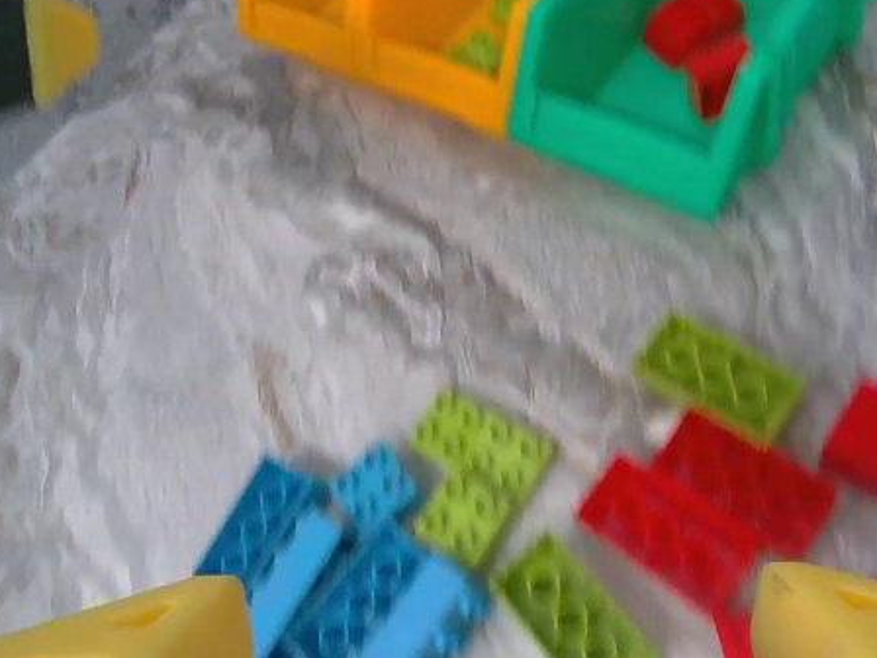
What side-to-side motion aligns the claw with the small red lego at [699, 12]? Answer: 4.4 inches to the right
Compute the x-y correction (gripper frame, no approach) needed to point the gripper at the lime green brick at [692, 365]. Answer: 3.3 inches to the right, 3.2 inches down
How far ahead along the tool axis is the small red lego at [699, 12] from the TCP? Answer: 14.6 inches
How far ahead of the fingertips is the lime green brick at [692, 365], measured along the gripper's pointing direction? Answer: 8.3 inches
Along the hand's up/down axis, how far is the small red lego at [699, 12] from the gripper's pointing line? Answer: 1.8 inches up
